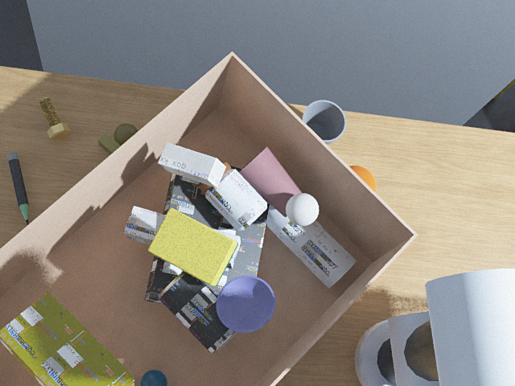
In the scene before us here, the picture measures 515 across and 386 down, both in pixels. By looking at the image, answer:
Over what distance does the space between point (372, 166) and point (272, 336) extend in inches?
14.28

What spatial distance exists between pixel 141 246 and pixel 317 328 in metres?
0.334

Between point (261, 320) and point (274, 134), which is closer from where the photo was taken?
point (261, 320)

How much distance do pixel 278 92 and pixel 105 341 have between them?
0.930m

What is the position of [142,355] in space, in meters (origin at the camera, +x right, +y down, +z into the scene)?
(-0.188, 0.265, 1.317)

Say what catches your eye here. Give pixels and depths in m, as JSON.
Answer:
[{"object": "bottle", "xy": [312, 247], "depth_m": 1.345}]

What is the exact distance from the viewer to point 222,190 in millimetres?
1248

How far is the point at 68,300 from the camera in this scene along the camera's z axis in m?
1.324

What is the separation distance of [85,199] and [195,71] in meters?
0.791

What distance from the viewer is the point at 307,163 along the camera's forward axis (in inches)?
52.25

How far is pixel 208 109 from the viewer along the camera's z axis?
1415mm

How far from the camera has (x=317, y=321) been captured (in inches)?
53.33

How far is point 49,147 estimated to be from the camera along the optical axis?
1.392 m

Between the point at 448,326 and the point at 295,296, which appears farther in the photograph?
the point at 295,296

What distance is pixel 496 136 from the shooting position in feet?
5.016

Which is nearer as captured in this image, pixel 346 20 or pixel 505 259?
pixel 505 259

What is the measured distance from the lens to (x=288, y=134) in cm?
130.3

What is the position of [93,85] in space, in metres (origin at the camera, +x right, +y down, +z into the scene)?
(-0.291, -0.191, 1.435)
